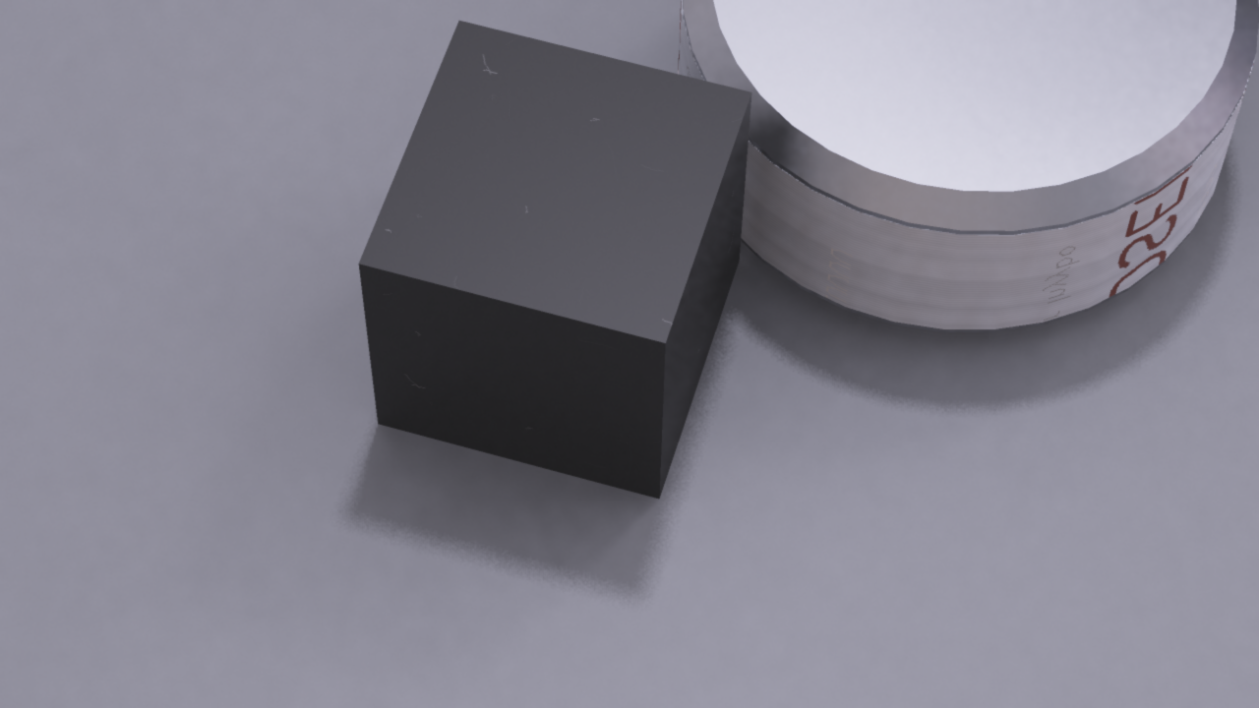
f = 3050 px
Operator: If I drew a straight line from the cube @ x=556, y=257 to the surface at x=1248, y=497, how long would it be (millimetres)?
Robot: 109
Operator: In this image, which is closer: the surface at x=583, y=47 or the cube @ x=556, y=257?
Robot: cube @ x=556, y=257
Operator: From this vantage point, how far off is the surface at x=1248, y=497 (millimetres)?
Robot: 441
